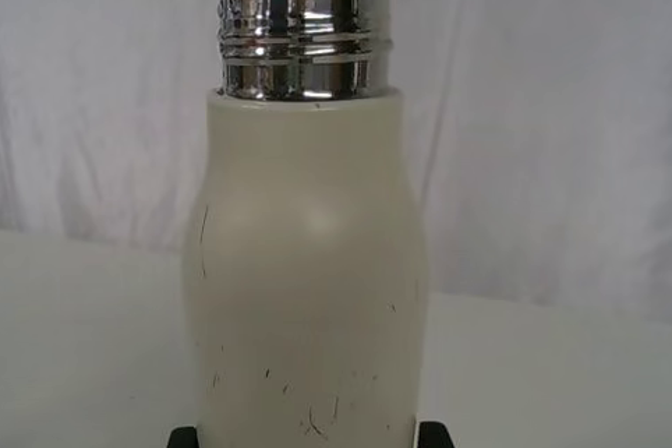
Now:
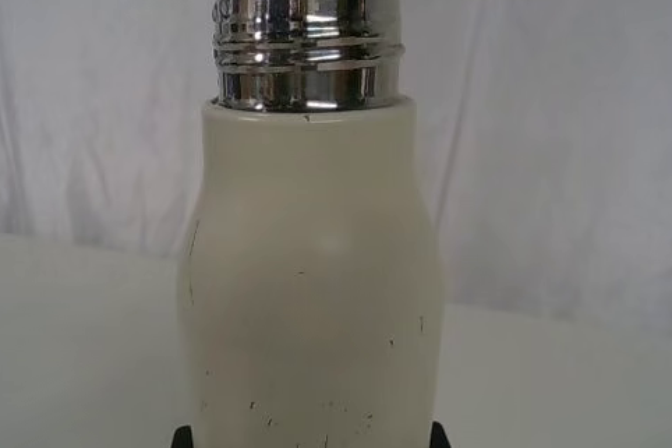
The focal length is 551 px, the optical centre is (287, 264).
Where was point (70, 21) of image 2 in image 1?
[59, 18]
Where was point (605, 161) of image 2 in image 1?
[582, 152]
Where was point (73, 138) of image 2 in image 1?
[63, 134]
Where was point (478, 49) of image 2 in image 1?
[459, 44]
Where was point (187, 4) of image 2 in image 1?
[175, 1]
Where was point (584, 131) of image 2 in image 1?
[561, 123]
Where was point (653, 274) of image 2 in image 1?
[628, 261]
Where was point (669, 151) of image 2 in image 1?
[642, 142]
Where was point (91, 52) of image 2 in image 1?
[80, 48]
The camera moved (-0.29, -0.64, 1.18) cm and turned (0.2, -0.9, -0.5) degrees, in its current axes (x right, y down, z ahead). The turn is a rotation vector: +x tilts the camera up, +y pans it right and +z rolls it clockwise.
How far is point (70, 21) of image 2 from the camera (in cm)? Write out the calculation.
Same point in image 1: (59, 18)
Lens distortion: small
With the camera's turn undone = (59, 18) rotated by (-0.2, 0.9, 0.5) degrees = (72, 20)
Parallax in x = 72 − 70 = 2 px, too small to triangulate
Depth by eye ≈ 57.6 cm
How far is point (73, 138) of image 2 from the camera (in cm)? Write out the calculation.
Same point in image 1: (63, 134)
Lens distortion: small
With the camera's turn undone = (63, 134) rotated by (-0.2, 0.9, 0.5) degrees = (74, 135)
Parallax in y = 135 − 138 = -3 px, too small to triangulate
Depth by eye ≈ 63.0 cm
